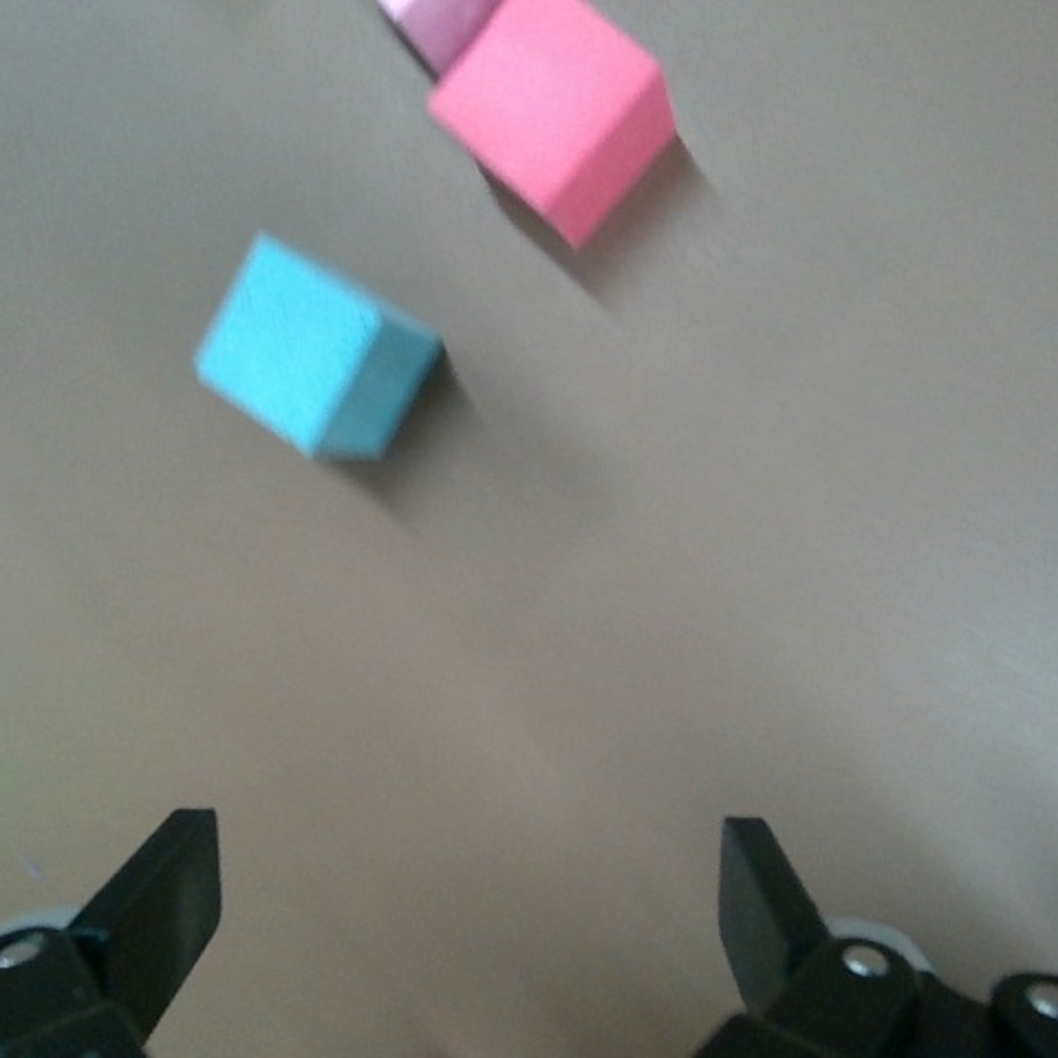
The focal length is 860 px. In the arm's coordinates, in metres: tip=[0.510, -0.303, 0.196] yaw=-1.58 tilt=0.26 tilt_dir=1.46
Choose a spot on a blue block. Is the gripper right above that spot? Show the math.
Blue block: pixel (325, 362)
Spot straight below the gripper: (624, 655)
Error right in the image ~ -0.102 m
Error up in the image ~ 0.119 m
Image right, in the arm's axes = (cos(yaw), sin(yaw)) = (cos(-1.58), sin(-1.58)) = (-0.009, -1.000)
Image up, in the arm's axes = (-sin(yaw), cos(yaw)) = (1.000, -0.009)
Move = error right * image right + error up * image up = -0.102 * (-0.009, -1.000) + 0.119 * (1.000, -0.009) = (0.120, 0.101) m
Goal = tip + move = (0.510, -0.303) + (0.120, 0.101) = (0.630, -0.202) m
Distance to move = sqrt(0.120**2 + 0.101**2) = 0.157 m
Lined up (within 0.02 m)? 0.157 >= 0.02, so no
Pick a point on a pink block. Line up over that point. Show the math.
Pink block: pixel (558, 104)
Spot straight below the gripper: (624, 655)
Error right in the image ~ -0.011 m
Error up in the image ~ 0.202 m
Image right, in the arm's axes = (cos(yaw), sin(yaw)) = (cos(-1.58), sin(-1.58)) = (-0.009, -1.000)
Image up, in the arm's axes = (-sin(yaw), cos(yaw)) = (1.000, -0.009)
Move = error right * image right + error up * image up = -0.011 * (-0.009, -1.000) + 0.202 * (1.000, -0.009) = (0.202, 0.009) m
Goal = tip + move = (0.510, -0.303) + (0.202, 0.009) = (0.712, -0.294) m
Distance to move = sqrt(0.202**2 + 0.009**2) = 0.202 m
Lined up to begin with (within 0.02 m)? 0.202 >= 0.02, so no
